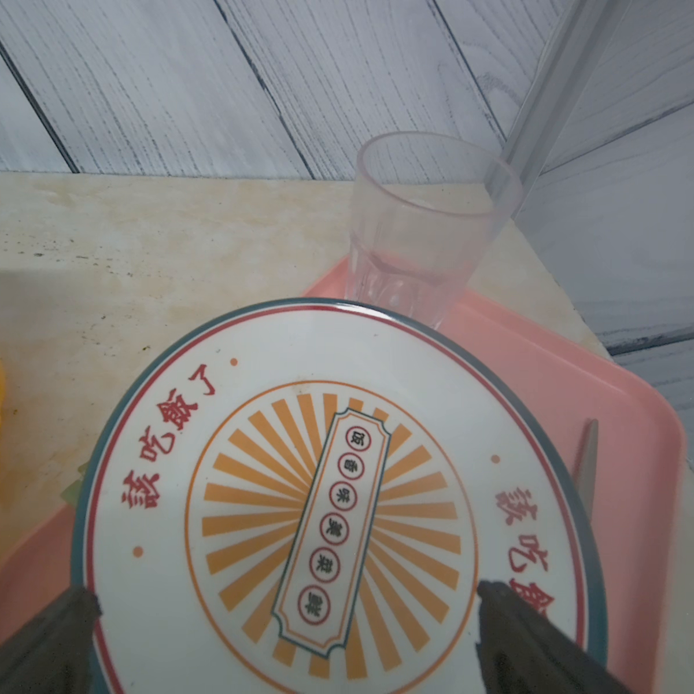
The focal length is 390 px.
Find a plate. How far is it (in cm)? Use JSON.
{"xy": [322, 473], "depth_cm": 17.7}
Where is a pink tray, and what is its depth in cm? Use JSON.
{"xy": [572, 386], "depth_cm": 24.0}
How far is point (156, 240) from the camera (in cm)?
30.1
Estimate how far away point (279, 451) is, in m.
0.180
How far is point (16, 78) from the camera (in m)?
0.326
